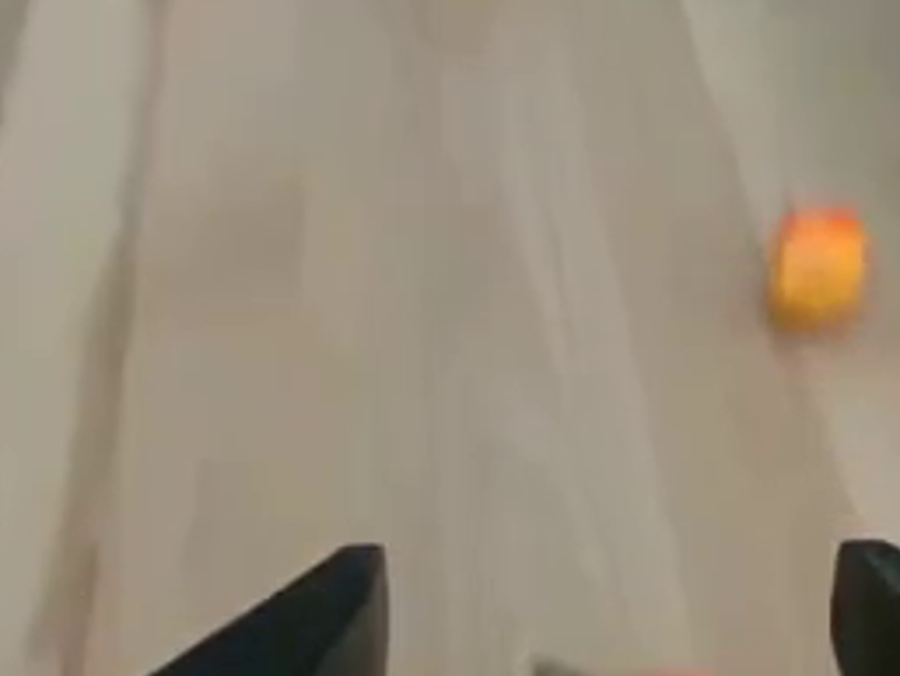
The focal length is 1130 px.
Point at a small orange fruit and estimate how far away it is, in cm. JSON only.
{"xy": [817, 271], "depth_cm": 31.4}
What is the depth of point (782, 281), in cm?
31.8
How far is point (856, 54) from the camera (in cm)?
40.7
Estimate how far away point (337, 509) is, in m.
0.279
